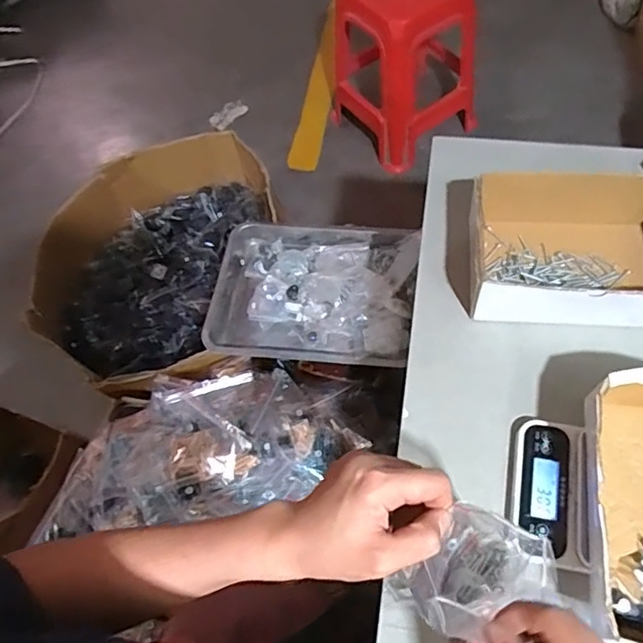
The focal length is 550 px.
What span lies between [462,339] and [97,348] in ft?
2.97

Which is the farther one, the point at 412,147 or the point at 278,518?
the point at 412,147

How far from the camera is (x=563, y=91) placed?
6.300ft

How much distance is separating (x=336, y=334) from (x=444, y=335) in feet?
1.07

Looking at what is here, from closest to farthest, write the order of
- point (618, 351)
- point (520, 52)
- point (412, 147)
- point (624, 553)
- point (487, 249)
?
1. point (624, 553)
2. point (618, 351)
3. point (487, 249)
4. point (412, 147)
5. point (520, 52)

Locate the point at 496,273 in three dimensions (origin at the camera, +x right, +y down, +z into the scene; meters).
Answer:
(0.224, -0.061, 0.685)

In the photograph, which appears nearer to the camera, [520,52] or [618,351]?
[618,351]

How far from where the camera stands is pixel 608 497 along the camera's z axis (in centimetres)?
52.9

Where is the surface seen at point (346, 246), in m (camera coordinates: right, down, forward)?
(0.052, -0.149, 1.086)

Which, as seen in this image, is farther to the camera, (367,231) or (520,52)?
(520,52)

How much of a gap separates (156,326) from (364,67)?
1217 millimetres

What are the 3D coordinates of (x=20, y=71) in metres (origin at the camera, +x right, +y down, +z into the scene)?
(-1.243, -1.037, 2.412)

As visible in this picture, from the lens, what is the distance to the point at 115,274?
1425 mm

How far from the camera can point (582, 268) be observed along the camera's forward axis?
2.238 ft

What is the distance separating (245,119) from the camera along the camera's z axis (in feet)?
6.74

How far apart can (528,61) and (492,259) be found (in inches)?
64.68

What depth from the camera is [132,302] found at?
1.33 metres

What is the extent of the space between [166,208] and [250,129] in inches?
28.71

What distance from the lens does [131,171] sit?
137.2 centimetres

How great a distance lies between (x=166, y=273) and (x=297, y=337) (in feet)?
1.70

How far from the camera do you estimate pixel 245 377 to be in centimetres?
89.5

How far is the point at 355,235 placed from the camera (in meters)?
1.08

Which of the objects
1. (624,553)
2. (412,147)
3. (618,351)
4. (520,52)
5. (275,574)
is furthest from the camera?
(520,52)
